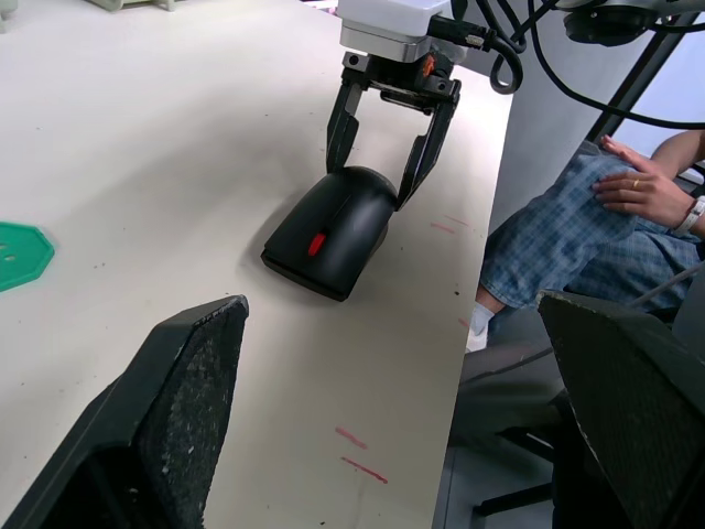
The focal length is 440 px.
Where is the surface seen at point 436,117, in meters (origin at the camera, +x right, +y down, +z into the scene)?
(0.057, -0.107, 0.298)

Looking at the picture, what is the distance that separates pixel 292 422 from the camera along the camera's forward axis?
0.638 ft

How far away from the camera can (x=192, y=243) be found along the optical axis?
0.848ft

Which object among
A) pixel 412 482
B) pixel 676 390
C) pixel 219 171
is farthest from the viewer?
pixel 219 171

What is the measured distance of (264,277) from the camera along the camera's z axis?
0.835 ft

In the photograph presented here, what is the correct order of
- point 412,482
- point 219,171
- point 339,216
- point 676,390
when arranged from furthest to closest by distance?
point 219,171 → point 339,216 → point 412,482 → point 676,390

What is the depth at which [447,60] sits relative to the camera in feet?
0.970

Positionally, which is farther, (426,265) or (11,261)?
(426,265)

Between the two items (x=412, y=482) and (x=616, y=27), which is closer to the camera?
(x=412, y=482)

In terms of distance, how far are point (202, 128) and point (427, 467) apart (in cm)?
30.5

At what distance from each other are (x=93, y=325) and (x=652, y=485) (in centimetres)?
21.7

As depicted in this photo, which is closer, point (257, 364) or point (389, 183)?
point (257, 364)

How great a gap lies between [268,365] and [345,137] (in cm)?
18.4

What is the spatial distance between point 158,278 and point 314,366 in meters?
0.097

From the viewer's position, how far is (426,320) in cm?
26.4

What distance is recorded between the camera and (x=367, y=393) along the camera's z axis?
0.707 feet

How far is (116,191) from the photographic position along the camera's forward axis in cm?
27.2

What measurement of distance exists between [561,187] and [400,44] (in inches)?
28.32

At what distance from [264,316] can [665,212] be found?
843 millimetres

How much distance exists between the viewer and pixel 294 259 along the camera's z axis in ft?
0.810

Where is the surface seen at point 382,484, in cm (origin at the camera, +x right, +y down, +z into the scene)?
(1.2, 9.1, 18.6)

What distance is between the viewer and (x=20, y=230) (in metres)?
0.226

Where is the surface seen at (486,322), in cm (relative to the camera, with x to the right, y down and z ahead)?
(30.4, 11.7, 99.8)
